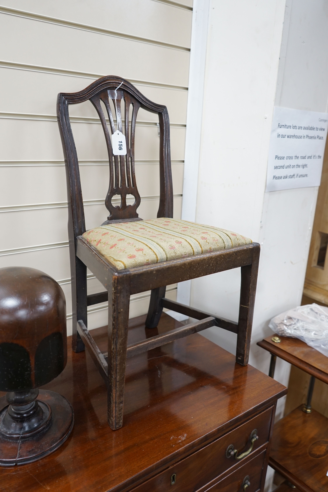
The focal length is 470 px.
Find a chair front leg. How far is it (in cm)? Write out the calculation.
Pixel: (117, 348)
Endpoints: (114, 429), (119, 277)
Span in pixels = sqrt((119 - 114)^2 + (429 - 277)^2) = 152 px
Actual span: about 37.8 cm
Depth = focal length * actual span / span in pixels = 470 * 37.8 / 152 = 116.9 cm
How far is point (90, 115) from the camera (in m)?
1.592
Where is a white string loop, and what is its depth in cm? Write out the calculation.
Pixel: (115, 106)
Endpoints: (117, 129), (122, 80)
Span in pixels = sqrt((122 - 117)^2 + (129 - 80)^2) = 49 px
Actual span: about 15.5 cm
Depth = focal length * actual span / span in pixels = 470 * 15.5 / 49 = 148.7 cm
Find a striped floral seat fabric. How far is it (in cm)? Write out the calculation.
Pixel: (158, 241)
Endpoints: (90, 243), (248, 238)
Span in pixels = sqrt((248 - 90)^2 + (243 - 238)^2) = 158 px
Actual span: about 43.6 cm
Depth = focal length * actual span / span in pixels = 470 * 43.6 / 158 = 129.7 cm
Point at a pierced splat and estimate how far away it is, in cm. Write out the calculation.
Pixel: (119, 162)
Endpoints: (113, 90), (124, 218)
Span in pixels = sqrt((124 - 113)^2 + (218 - 90)^2) = 128 px
Actual span: about 42.0 cm
Depth = focal length * actual span / span in pixels = 470 * 42.0 / 128 = 154.2 cm
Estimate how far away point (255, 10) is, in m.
1.518
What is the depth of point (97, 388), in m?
1.406
